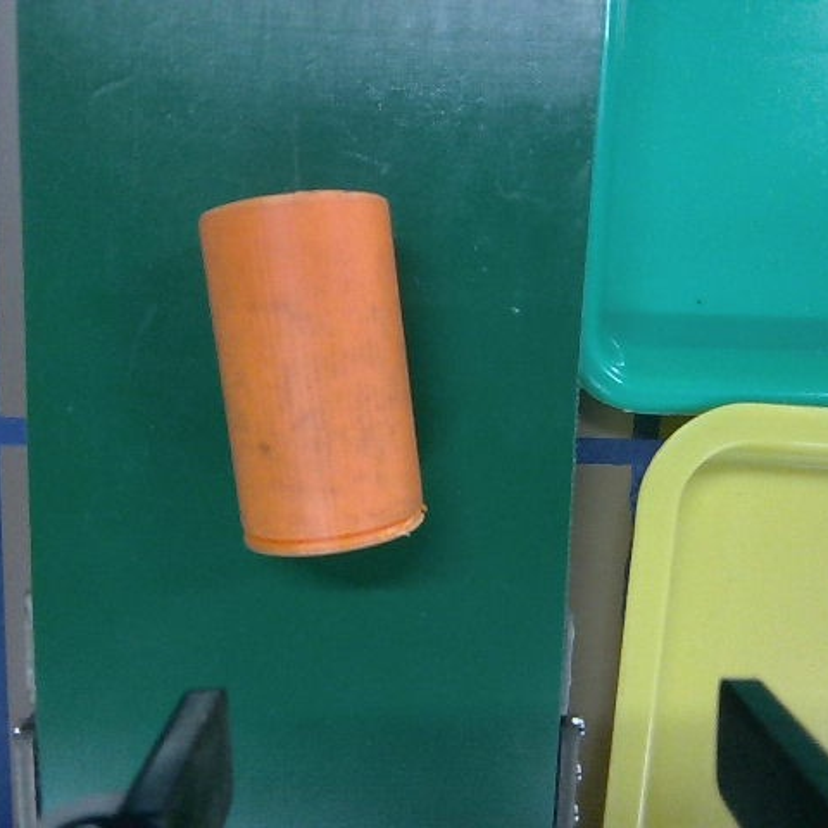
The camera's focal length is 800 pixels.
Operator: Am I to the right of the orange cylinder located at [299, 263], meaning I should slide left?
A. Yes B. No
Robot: A
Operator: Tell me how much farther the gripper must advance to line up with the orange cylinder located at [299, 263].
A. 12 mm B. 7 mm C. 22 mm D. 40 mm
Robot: C
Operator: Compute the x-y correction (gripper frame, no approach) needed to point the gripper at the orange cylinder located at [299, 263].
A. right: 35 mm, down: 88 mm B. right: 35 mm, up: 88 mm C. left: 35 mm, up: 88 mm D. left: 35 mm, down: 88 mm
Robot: C
